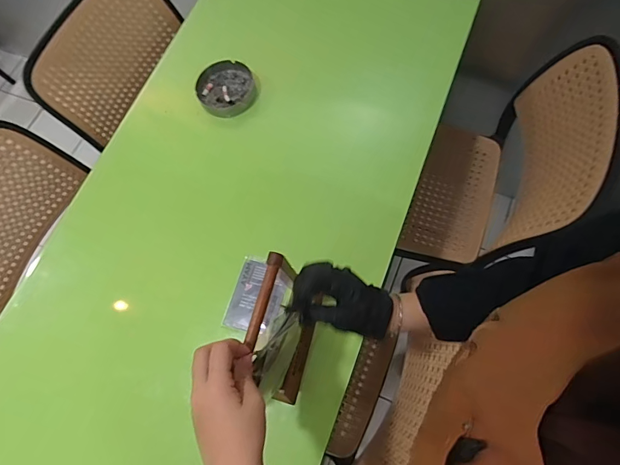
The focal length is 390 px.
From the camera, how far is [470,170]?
3.464 feet

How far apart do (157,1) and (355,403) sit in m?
1.057

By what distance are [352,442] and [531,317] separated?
2.188ft

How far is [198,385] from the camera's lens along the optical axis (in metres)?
0.362

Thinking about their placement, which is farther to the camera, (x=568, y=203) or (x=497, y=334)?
(x=568, y=203)

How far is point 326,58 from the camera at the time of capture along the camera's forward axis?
111.3 cm

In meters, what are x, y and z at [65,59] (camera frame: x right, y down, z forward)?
(-0.545, -0.385, 0.879)

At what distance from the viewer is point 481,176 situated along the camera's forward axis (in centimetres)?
104.9

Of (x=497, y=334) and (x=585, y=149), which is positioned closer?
(x=497, y=334)

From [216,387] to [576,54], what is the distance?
861 mm

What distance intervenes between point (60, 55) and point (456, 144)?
969mm

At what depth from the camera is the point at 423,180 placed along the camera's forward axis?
1.042 m

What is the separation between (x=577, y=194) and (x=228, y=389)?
2.072ft

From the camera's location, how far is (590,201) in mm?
612

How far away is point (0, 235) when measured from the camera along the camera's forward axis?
34.79 inches

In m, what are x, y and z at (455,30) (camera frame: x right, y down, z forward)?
(0.359, -0.497, 0.966)

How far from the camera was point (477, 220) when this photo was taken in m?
1.016

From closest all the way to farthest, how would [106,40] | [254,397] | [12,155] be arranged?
[254,397]
[12,155]
[106,40]

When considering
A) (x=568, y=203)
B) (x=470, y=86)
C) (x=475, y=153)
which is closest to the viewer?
(x=568, y=203)

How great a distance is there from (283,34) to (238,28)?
13.0 cm

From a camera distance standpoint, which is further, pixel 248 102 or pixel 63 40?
pixel 63 40

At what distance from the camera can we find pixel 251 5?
0.986 m

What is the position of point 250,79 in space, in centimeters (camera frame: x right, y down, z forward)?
(-11.9, -30.7, 78.6)
